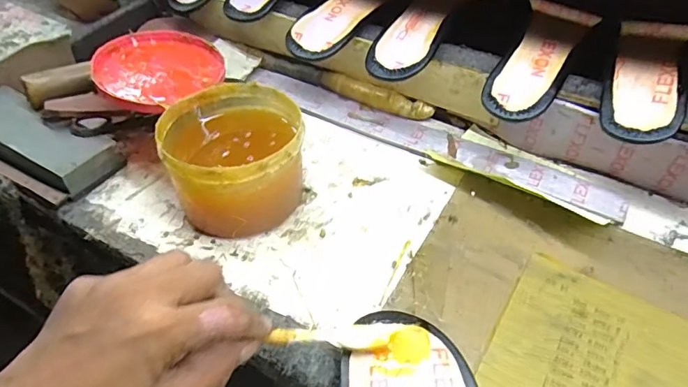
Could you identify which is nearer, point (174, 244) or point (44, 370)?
point (44, 370)

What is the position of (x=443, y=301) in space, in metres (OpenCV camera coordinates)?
(0.076, 0.083, 0.375)

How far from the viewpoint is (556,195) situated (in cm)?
44.8

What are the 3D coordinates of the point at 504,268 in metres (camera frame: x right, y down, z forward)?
(0.131, 0.061, 0.397)

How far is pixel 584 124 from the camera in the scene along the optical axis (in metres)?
0.44

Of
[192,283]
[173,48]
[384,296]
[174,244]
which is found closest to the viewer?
[192,283]

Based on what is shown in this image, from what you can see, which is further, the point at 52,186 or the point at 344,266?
the point at 52,186

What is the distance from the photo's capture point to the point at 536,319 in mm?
364

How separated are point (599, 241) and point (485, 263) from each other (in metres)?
0.10

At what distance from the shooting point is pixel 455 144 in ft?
1.66

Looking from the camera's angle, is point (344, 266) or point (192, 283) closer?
point (192, 283)

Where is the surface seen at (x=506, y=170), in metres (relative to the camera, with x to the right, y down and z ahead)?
(0.157, -0.023, 0.473)

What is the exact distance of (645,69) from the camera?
0.42 meters

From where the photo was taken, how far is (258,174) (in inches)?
14.76

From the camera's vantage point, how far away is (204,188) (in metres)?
0.38

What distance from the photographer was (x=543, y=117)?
46.3cm

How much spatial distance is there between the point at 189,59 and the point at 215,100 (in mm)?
67

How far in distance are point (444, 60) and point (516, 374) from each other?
29.8 cm

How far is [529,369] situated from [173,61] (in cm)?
41.3

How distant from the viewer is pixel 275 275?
0.40m

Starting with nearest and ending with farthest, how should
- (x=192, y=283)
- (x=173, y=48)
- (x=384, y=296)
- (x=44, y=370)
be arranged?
(x=44, y=370)
(x=192, y=283)
(x=384, y=296)
(x=173, y=48)

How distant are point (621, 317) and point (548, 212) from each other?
0.11 m

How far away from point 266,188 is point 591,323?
268 mm
